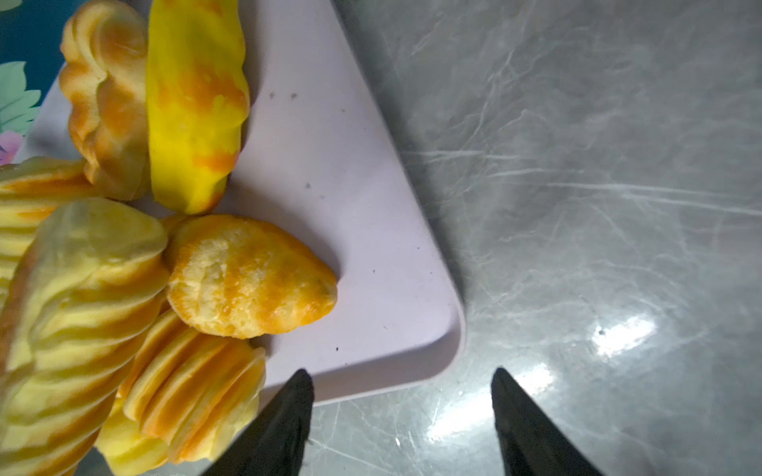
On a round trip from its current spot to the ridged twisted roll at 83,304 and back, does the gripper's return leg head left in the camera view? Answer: no
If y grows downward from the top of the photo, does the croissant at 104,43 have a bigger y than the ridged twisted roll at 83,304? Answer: no
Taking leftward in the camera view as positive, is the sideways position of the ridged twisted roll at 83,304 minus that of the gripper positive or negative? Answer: positive
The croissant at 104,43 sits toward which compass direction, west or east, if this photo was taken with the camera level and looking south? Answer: east
